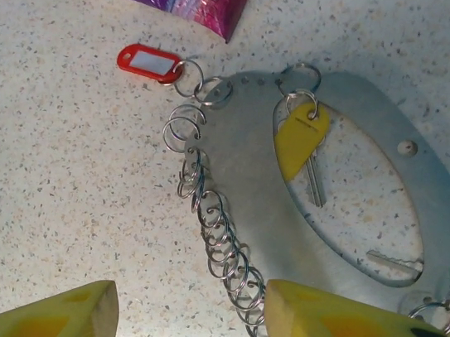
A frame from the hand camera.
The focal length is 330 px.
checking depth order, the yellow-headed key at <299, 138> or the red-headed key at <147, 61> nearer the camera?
the yellow-headed key
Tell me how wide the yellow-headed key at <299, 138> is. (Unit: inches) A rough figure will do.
1 in
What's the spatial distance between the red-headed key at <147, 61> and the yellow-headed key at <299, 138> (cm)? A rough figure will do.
11 cm
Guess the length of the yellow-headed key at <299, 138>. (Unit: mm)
40 mm
